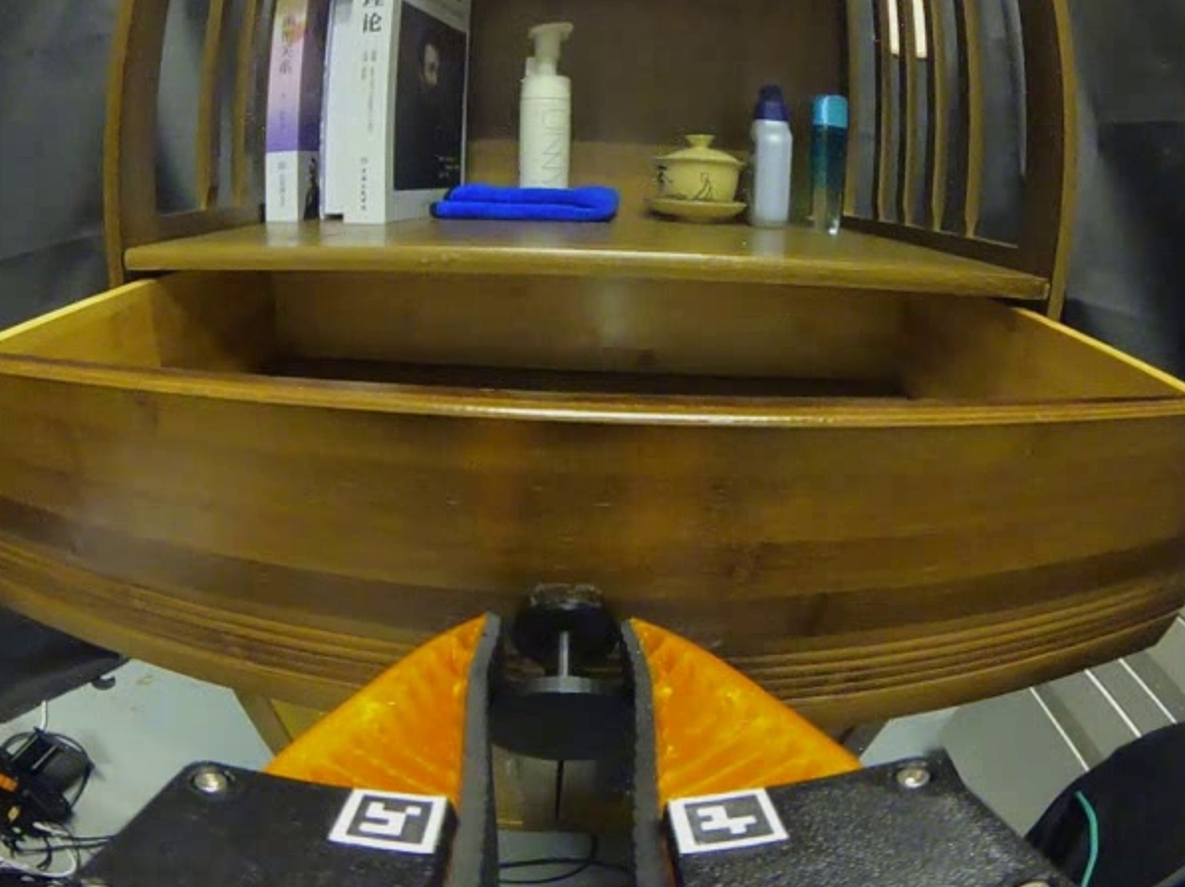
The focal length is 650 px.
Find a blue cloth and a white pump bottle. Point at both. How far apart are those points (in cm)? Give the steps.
Blue cloth: pixel (503, 205), depth ≈ 48.7 cm
White pump bottle: pixel (546, 86), depth ≈ 49.8 cm
Gap across the image ≈ 12.9 cm
Depth gap = 49.8 − 48.7 = 1.1 cm
Total distance = √(gap across the image² + depth gap²) = √(12.9² + 1.1²) = 12.9 cm
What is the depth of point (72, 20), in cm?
63.3
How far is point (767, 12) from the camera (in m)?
0.563
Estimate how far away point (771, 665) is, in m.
0.160
